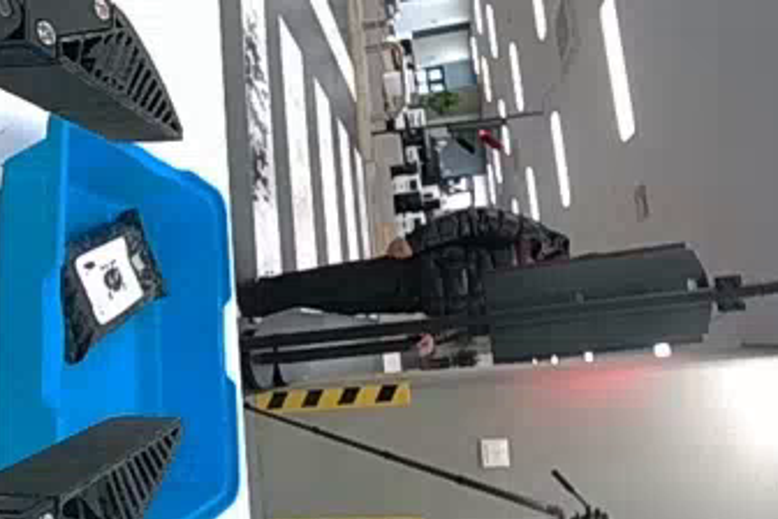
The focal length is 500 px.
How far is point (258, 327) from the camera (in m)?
2.626
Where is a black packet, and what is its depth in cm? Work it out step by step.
Location: (112, 276)
Edge pixels: (77, 241), (121, 322)
Size in pixels = √((121 − 77)² + (322 − 241)²) = 92 px
Actual size ≈ 7.4 cm
Depth = focal length × actual size / size in pixels = 500 × 7.4 / 92 = 40.2 cm
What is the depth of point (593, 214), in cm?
553.5
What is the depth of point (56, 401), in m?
0.297
